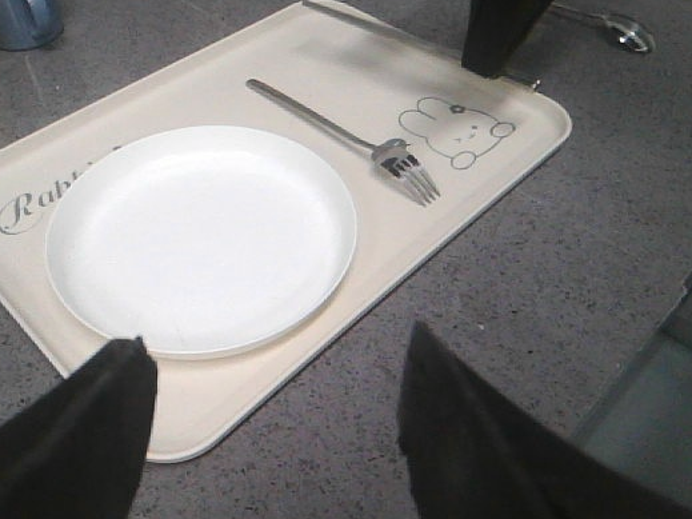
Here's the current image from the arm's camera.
Exceeds 10 cm in width: the white plate near (204, 238)? Return JSON.
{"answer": true}
The white plate near (204, 238) and the tray near (480, 132): which is further from the camera? Return JSON.
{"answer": "tray"}
Between the white plate near (204, 238) and the spoon near (631, 32), what's the distance in cm? Return JSON.
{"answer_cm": 40.8}
Distance of the silver fork near (391, 155) relative to the tray near (480, 132) in cm? Return JSON.
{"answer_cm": 7.9}
